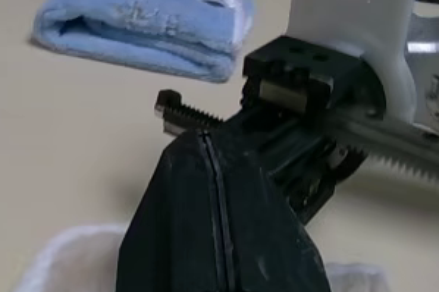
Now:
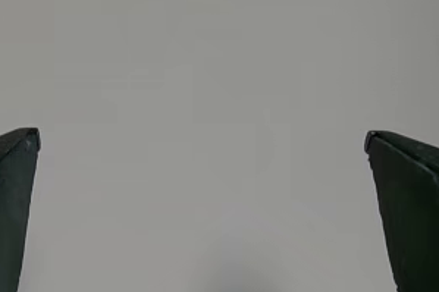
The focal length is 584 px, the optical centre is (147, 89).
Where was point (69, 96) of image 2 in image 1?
out of view
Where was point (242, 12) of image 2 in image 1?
out of view
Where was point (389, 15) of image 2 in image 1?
out of view
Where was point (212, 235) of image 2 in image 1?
out of view
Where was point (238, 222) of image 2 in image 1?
out of view
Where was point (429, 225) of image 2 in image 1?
on the gripper
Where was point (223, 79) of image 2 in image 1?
out of view
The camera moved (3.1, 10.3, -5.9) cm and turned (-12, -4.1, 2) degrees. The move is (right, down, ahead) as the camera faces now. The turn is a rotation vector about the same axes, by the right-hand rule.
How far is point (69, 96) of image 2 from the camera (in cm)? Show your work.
In image 1: out of view, so can't triangulate
Depth by eye ≈ 26.9 cm
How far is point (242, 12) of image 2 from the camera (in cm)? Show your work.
In image 1: out of view, so can't triangulate
Depth by eye ≈ 33.3 cm
